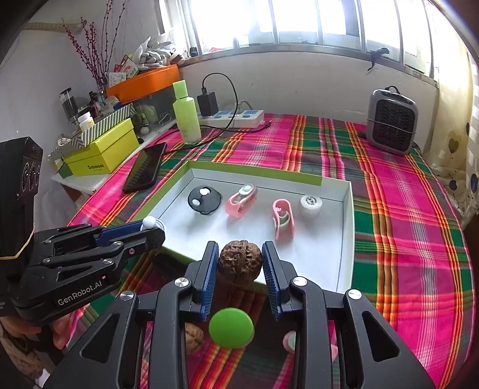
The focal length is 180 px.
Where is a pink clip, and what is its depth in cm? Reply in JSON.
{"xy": [238, 204], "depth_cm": 21.5}
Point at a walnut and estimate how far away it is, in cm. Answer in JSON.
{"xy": [240, 261], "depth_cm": 10.8}
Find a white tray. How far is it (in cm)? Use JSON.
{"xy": [320, 251], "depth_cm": 17.7}
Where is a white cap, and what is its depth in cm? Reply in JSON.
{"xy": [310, 204], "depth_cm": 20.1}
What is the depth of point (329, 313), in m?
0.064
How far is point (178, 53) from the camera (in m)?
0.477
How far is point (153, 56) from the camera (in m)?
0.401
